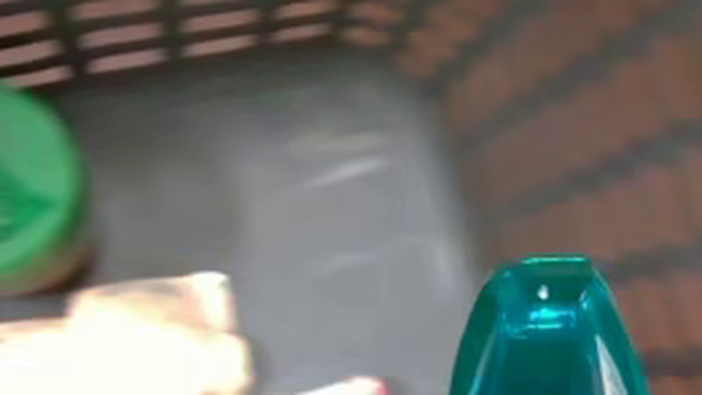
### Along the viewing direction, how far away is the spot at pixel (232, 157)? Roughly is fine.
Maybe 16 inches.

### Of the spot at pixel (329, 334) and the spot at pixel (684, 221), which lies nearer to the camera?
It looks like the spot at pixel (684, 221) is nearer.

### How much distance lies between the spot at pixel (221, 361) and the spot at pixel (447, 9), point to point? Roughly is fine.
Somewhere around 7 inches.

### Find the distance between the spot at pixel (213, 364) and the spot at pixel (329, 334). Roughly is fine.
I'd say 2 inches.

### Checking: how far is the spot at pixel (221, 17) from my camera right now? Roughly is fine.
14 inches, roughly.

### From where this photo was taken, how far away is the spot at pixel (221, 361)? Roughly is fine.
The spot at pixel (221, 361) sits about 15 inches away.

### does the spot at pixel (213, 364) exceed 6 inches in distance from the camera
yes

